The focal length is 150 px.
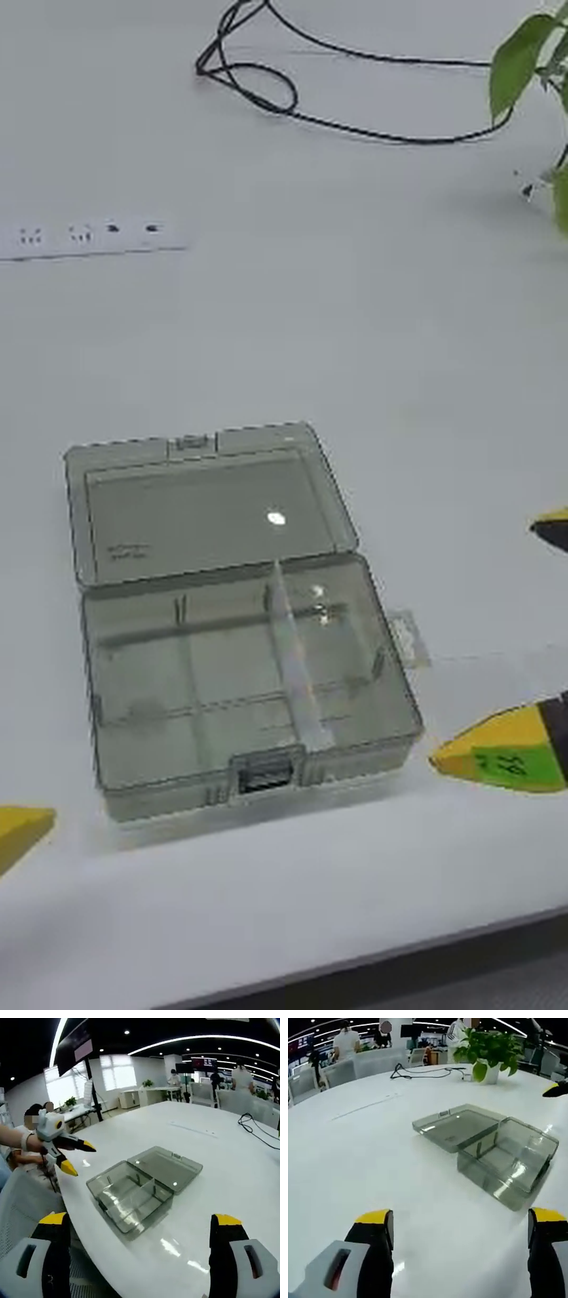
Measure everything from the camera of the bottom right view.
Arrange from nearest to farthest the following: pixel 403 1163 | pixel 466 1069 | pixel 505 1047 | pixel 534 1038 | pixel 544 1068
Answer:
pixel 403 1163 < pixel 505 1047 < pixel 466 1069 < pixel 534 1038 < pixel 544 1068

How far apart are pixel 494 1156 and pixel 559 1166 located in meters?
0.143

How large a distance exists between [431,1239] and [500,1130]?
0.738 ft

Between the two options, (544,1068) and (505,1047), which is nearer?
(505,1047)

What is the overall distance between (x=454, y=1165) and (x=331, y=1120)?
40.2 centimetres

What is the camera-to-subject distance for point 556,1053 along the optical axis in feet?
8.698

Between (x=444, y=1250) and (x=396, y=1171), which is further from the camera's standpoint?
(x=396, y=1171)

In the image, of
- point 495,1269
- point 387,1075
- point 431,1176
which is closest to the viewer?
point 495,1269

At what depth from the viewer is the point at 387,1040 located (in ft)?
9.014

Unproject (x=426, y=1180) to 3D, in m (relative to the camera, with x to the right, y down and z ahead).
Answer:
(-0.003, 0.032, 0.217)

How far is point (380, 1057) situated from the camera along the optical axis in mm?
942

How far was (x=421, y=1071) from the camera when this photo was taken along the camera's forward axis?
2.896 feet

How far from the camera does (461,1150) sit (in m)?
0.192

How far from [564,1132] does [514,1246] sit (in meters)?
0.379

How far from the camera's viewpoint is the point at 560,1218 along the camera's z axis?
0.221 feet

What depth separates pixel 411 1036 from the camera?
2.805m

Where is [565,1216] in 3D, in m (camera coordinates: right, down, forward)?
(0.189, 0.094, 0.135)

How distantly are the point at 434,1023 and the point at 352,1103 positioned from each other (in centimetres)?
552.9

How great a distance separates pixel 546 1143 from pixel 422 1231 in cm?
25.4

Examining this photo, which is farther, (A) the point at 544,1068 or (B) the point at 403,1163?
(A) the point at 544,1068

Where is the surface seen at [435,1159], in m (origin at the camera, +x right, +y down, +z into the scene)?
(0.012, 0.002, 0.250)

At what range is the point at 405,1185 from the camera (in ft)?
0.695

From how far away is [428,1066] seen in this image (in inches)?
41.08
